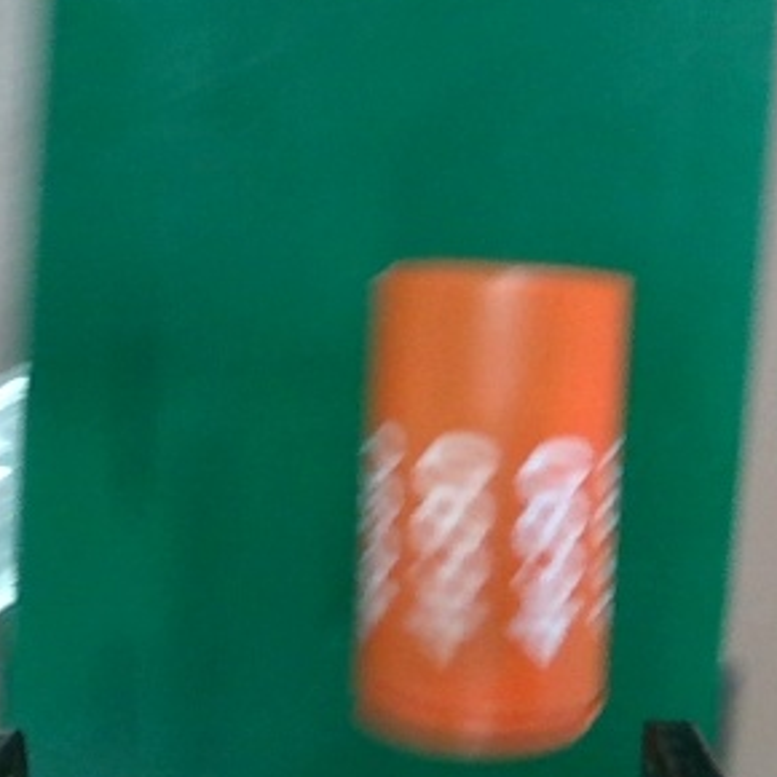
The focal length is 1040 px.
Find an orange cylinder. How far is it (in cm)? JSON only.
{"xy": [497, 360], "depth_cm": 18.7}
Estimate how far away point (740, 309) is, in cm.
21.7
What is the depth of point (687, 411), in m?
0.22
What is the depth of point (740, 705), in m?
0.31
